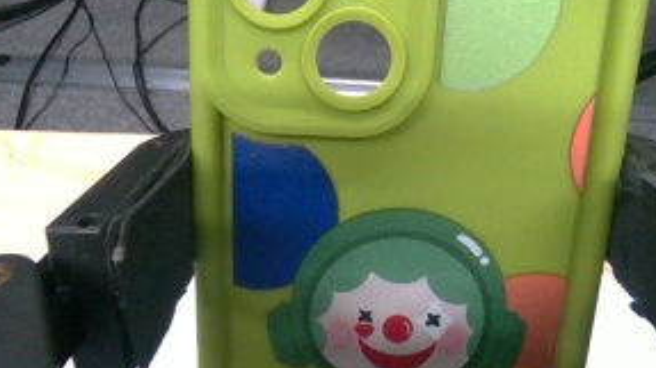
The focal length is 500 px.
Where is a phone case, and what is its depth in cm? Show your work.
Location: (405, 193)
Edges: (195, 144), (622, 144)
Apparent span = 622 - 195 = 427 px
Real span ≈ 7.0 cm
Depth = focal length * real span / apparent span = 500 * 7.0 / 427 = 8.2 cm
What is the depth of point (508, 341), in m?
0.088
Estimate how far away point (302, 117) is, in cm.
8.0
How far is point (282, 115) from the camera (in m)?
0.080
